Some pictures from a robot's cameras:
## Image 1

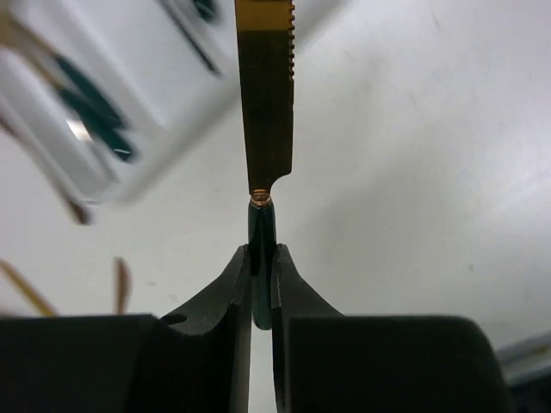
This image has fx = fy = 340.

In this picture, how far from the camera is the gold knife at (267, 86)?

Approx. 10.4 centimeters

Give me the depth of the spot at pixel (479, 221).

Approx. 23.5 centimeters

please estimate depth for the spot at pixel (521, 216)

Approx. 22.7 centimeters

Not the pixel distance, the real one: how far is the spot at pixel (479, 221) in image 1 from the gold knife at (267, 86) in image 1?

Approx. 20.0 centimeters

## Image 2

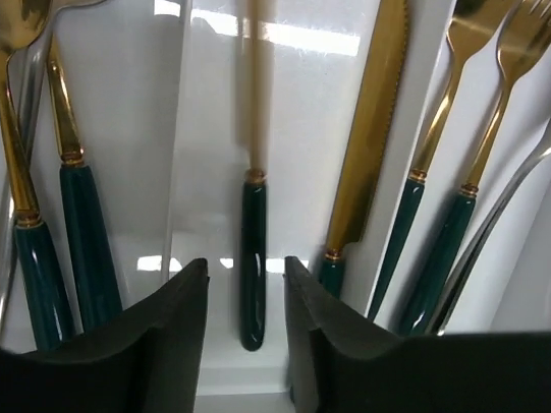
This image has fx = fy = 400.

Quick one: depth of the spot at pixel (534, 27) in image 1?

Approx. 19.1 centimeters

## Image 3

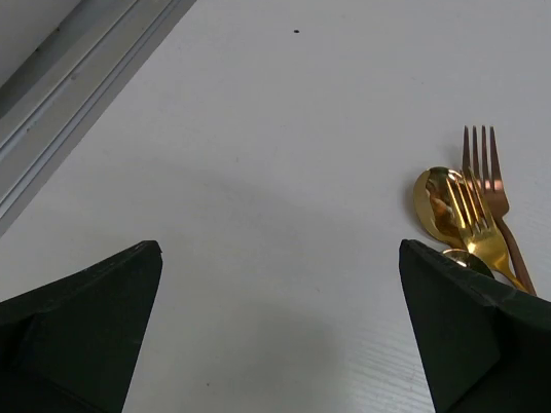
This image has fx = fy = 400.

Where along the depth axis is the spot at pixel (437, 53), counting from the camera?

Approx. 31.5 centimeters

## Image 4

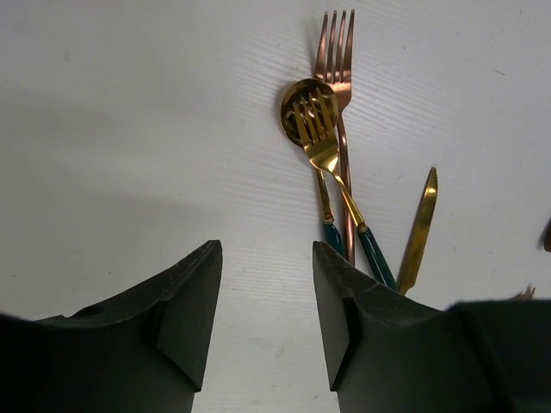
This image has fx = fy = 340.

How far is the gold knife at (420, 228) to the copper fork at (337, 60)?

Approx. 15.0 centimeters

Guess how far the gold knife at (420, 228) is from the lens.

Approx. 28.0 centimeters

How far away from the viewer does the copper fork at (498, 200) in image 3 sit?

Approx. 23.3 centimeters

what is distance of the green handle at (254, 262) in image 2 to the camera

Approx. 17.0 centimeters

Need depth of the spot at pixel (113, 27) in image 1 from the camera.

Approx. 24.5 centimeters

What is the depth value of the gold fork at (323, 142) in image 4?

Approx. 22.6 centimeters

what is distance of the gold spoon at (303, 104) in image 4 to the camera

Approx. 21.2 centimeters

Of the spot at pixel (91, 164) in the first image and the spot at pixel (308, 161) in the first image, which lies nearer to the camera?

The spot at pixel (308, 161) in the first image

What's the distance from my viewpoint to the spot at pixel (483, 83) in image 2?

Approx. 17.1 centimeters

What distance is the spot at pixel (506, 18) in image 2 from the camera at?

Approx. 16.0 centimeters

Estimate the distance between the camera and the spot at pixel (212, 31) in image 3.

Approx. 32.8 centimeters

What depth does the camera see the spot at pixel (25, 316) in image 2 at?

Approx. 16.0 centimeters

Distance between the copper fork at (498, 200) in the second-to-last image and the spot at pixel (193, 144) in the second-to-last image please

Approx. 19.3 centimeters

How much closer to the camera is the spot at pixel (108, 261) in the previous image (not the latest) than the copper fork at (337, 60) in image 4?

10.0 centimeters

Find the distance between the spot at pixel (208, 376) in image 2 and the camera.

Approx. 19.3 centimeters

